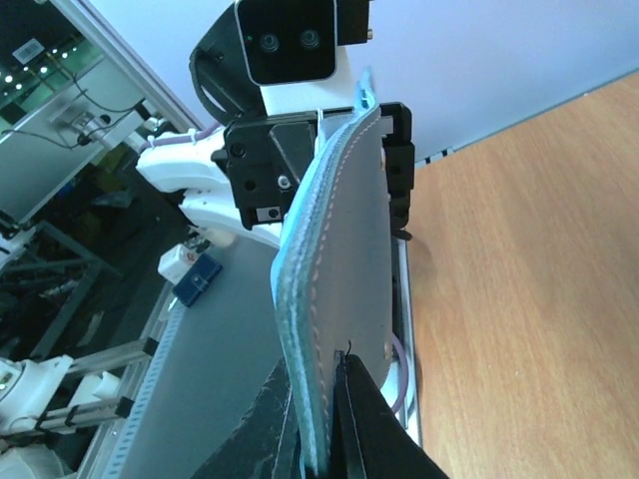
Query: How far from the spot at pixel [229, 420] is the spot at pixel [515, 348], in cm? Round it.
Result: 37 centimeters
Query: From where this photo was taken, how far away is the spot at pixel [501, 80], in cm? Round it.
Result: 60 centimeters
Query: Distance of the spot at pixel [330, 268] relative to the spot at pixel [501, 80], in cm? Round it.
Result: 64 centimeters
Query: Judging from the image, how far is the spot at pixel [389, 14] from the spot at pixel [319, 385], in cm? Round it.
Result: 60 centimeters
Query: Give me the range from the camera to the spot at pixel [319, 385]. In cm, please. Round it.
Result: 7 centimeters
Query: Tell me how far into the scene the spot at pixel [229, 420] sits, measured from the camera. In cm, please. Round it.
Result: 52 centimeters
Query: How far is the spot at pixel [330, 268] from me, looking through this camera, in cm? Round it.
Result: 9 centimeters
